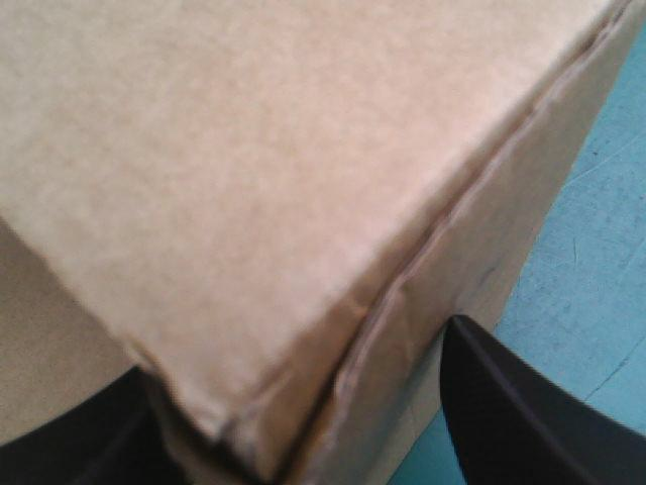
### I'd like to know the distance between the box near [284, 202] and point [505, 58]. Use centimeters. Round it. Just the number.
5

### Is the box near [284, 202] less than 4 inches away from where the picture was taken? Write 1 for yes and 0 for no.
1

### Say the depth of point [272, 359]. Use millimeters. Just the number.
68

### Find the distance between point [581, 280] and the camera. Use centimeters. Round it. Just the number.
24

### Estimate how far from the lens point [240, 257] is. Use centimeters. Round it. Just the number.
7

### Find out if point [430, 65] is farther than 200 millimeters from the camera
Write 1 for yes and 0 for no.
0

